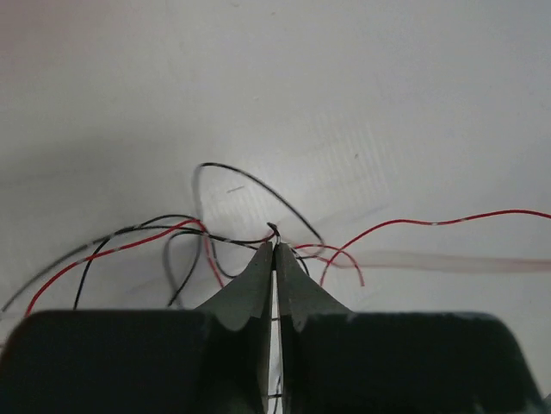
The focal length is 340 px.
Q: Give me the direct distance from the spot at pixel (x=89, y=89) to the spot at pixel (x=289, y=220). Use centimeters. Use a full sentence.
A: Between the spot at pixel (x=89, y=89) and the spot at pixel (x=289, y=220), the distance is 12.5 centimeters.
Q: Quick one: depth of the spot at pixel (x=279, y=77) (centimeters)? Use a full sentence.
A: Looking through the camera, the spot at pixel (x=279, y=77) is about 19.6 centimeters away.
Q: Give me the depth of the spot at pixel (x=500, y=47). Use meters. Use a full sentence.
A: The spot at pixel (x=500, y=47) sits 0.244 meters from the camera.
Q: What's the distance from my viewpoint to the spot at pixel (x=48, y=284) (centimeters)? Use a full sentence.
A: The spot at pixel (x=48, y=284) is at a depth of 16.6 centimeters.
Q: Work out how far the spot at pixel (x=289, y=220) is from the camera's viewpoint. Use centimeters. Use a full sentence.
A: The range from the camera to the spot at pixel (x=289, y=220) is 20.2 centimeters.
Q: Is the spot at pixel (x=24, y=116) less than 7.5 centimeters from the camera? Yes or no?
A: no
